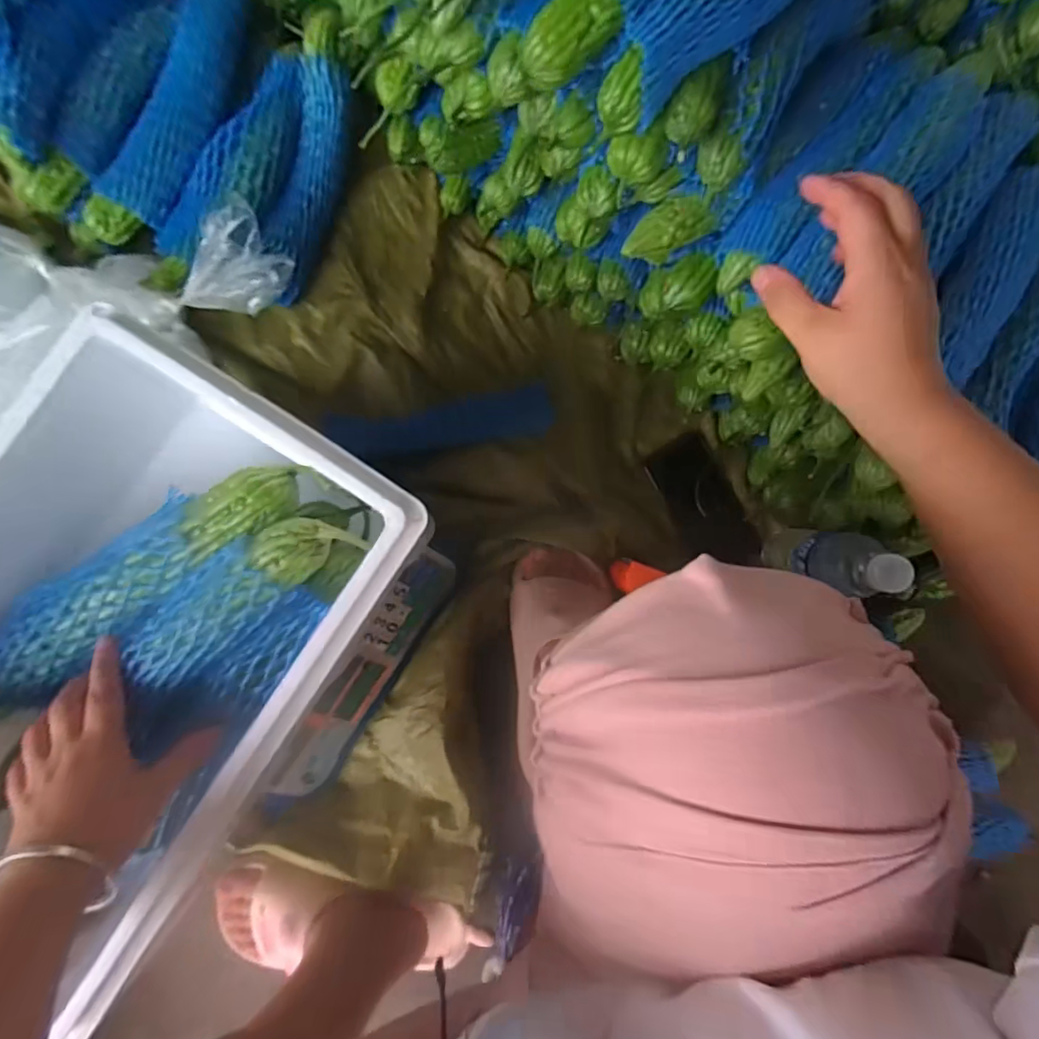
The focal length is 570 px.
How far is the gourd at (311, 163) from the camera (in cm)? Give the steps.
Endpoints: (328, 59), (286, 305)
Physical size: about 26.6 cm
Size in pixels = sqrt((328 - 286)^2 + (305 - 59)^2) = 250 px
Depth = focal length * physical size / size in pixels = 570 * 26.6 / 250 = 60.6 cm
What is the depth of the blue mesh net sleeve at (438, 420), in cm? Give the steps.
Endpoints: (330, 440), (552, 404)
Physical size: about 24.0 cm
Size in pixels = sqrt((552 - 330)^2 + (440 - 404)^2) = 225 px
Depth = focal length * physical size / size in pixels = 570 * 24.0 / 225 = 60.8 cm
